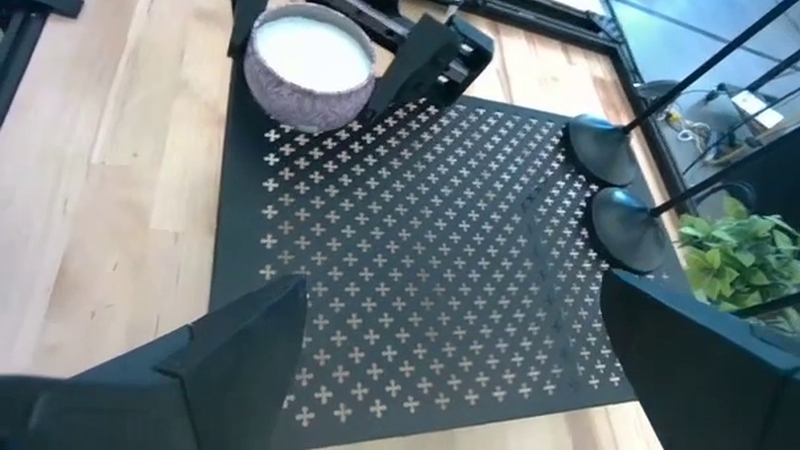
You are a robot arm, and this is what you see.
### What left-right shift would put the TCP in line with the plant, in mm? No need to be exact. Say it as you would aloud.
two hundred ninety-four millimetres right

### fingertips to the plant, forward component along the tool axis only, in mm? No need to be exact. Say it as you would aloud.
two hundred fifty-two millimetres

